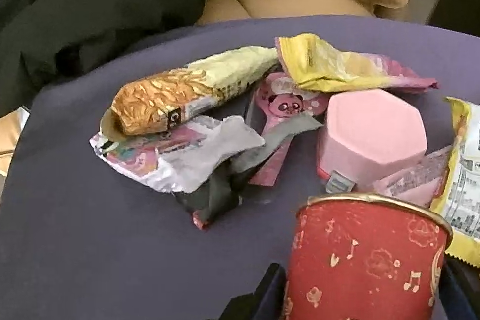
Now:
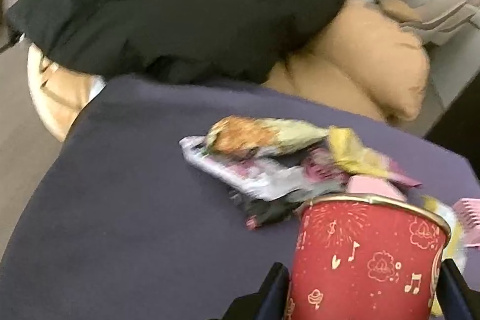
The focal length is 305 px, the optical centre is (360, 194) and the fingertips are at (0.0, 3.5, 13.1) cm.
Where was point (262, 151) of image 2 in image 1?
[188, 110]
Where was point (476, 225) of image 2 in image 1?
out of view
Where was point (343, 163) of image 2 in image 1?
[311, 82]
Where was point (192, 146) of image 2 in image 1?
[103, 144]
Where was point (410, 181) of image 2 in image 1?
[421, 82]
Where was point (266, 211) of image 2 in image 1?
[207, 199]
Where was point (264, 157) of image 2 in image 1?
[196, 117]
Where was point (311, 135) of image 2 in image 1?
[261, 59]
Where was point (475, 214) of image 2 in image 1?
out of view
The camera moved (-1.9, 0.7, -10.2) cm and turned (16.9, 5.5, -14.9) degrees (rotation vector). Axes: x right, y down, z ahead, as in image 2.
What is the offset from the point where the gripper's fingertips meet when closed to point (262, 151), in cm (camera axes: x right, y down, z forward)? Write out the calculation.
Same point in image 1: (188, 110)
Lens distortion: too large to triangulate
Depth by eye ~ 25.7 cm
Right of the camera ~ -8.7 cm
Down from the camera ~ -3.8 cm
Offset = (right, down, depth) - fingertips = (-8.7, -3.8, 25.7) - (0.0, 3.5, 13.1) = (-8.7, -7.3, 12.6) cm
Is that point where the fingertips would close? no
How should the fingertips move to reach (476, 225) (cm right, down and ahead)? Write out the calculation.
Same point in image 1: out of view, so can't triangulate
Depth by eye ~ 33.4 cm
Right of the camera ~ 13.4 cm
Down from the camera ~ 3.5 cm
Offset = (right, down, depth) - fingertips = (13.4, 3.5, 33.4) - (0.0, 3.5, 13.1) = (13.4, 0.0, 20.3) cm
Is that point where the fingertips would close? no
